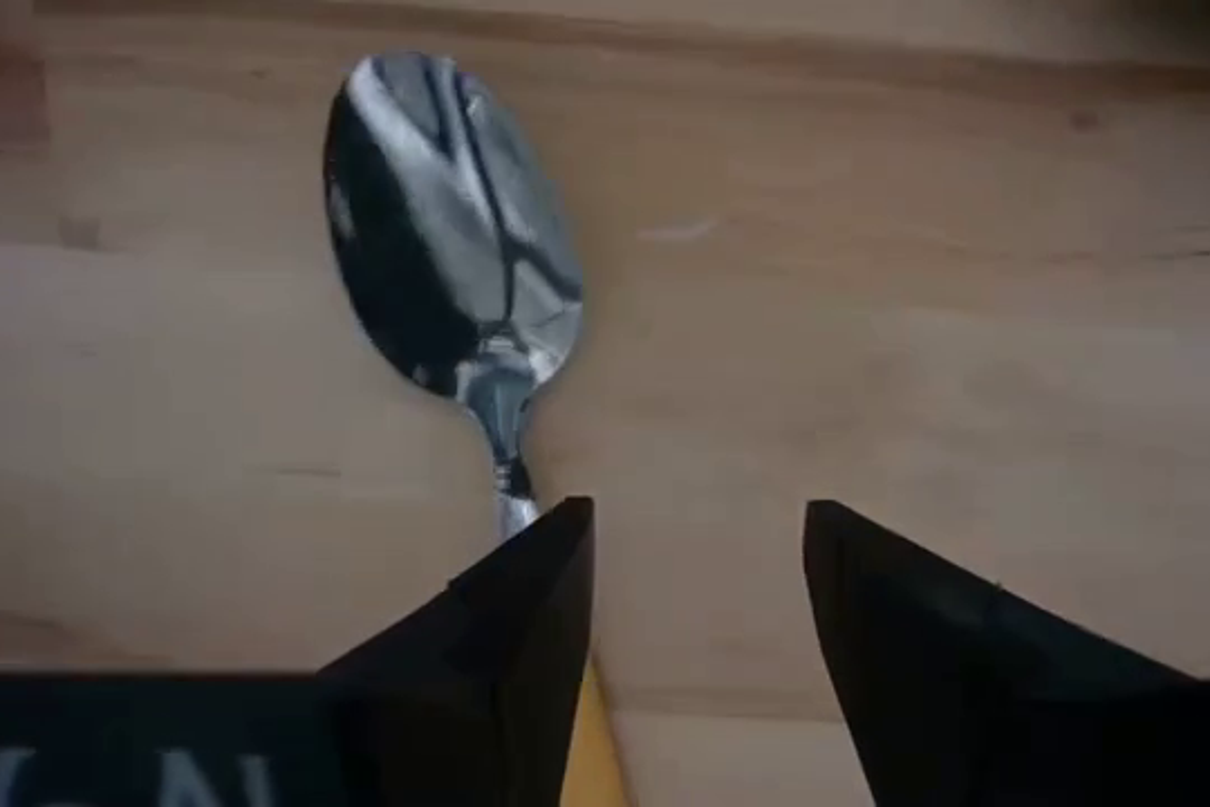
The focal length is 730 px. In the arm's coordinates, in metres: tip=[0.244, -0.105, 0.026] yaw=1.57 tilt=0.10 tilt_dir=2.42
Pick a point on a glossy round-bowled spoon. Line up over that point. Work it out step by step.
Glossy round-bowled spoon: at (453, 225)
Spot straight below the gripper: (679, 452)
Gap right in the image ≈ -0.040 m
Gap up in the image ≈ 0.046 m
Image right, in the arm's axes = (cos(yaw), sin(yaw)) = (cos(1.57), sin(1.57)) = (0.001, 1.000)
Image up, in the arm's axes = (-sin(yaw), cos(yaw)) = (-1.000, 0.001)
Move = gap right · image right + gap up · image up = -0.040 · (0.001, 1.000) + 0.046 · (-1.000, 0.001) = (-0.046, -0.040) m
Goal = tip + move = (0.244, -0.105) + (-0.046, -0.040) = (0.198, -0.145) m
Length of the move = √((-0.046)² + (-0.040)²) = 0.061 m
Lined up already (within 0.02 m)? 0.061 ≥ 0.02, so no
